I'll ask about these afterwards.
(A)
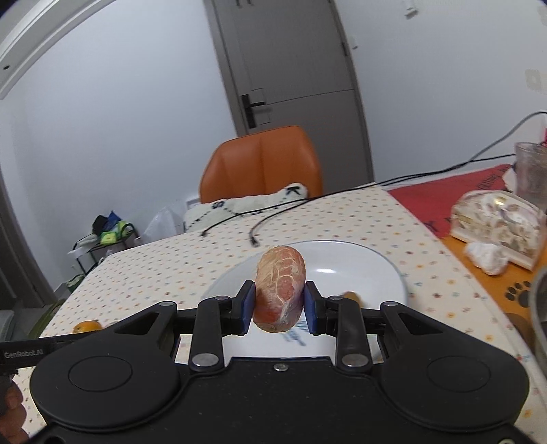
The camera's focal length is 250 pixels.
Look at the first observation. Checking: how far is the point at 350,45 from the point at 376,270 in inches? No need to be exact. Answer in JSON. {"value_in": 67}
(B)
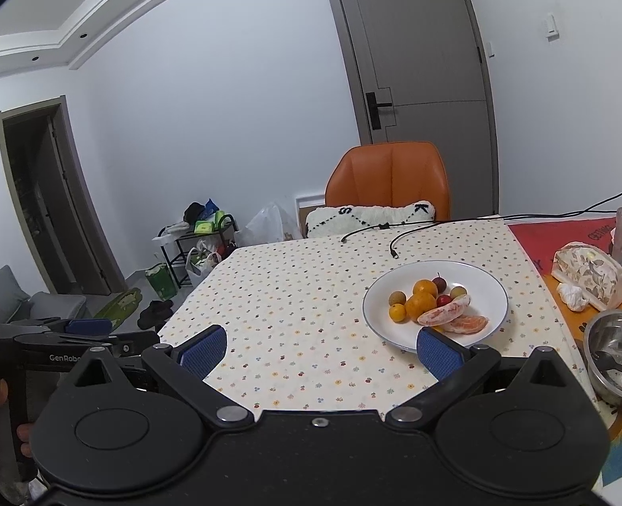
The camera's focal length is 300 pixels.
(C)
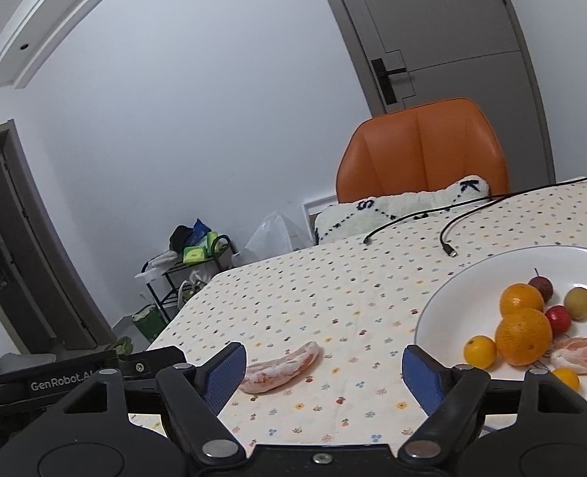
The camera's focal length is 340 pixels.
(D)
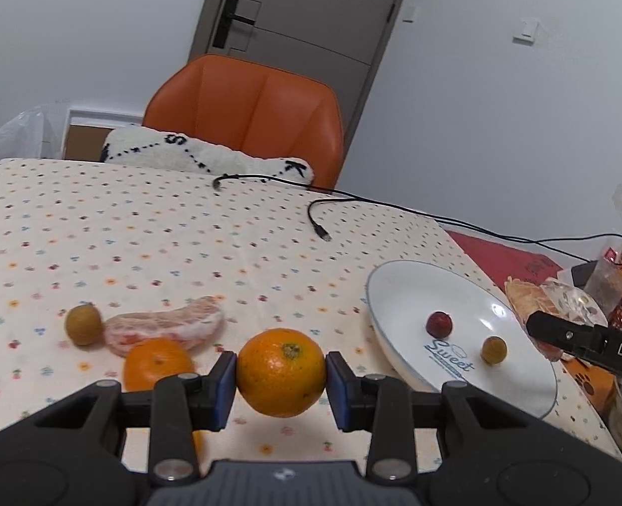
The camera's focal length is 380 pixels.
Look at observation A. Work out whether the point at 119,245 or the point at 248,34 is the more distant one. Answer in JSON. {"value": "point at 119,245"}
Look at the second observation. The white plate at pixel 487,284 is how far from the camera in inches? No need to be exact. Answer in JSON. {"value_in": 15}
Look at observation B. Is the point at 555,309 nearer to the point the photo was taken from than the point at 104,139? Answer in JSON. {"value": true}
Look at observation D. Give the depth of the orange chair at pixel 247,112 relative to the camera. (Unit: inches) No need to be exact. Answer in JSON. {"value_in": 34}
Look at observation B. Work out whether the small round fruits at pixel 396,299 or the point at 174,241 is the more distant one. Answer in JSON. {"value": "point at 174,241"}
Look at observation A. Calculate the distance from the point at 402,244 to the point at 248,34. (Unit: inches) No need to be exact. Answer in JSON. {"value_in": 66}
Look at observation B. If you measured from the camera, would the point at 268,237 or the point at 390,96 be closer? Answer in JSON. {"value": "point at 390,96"}
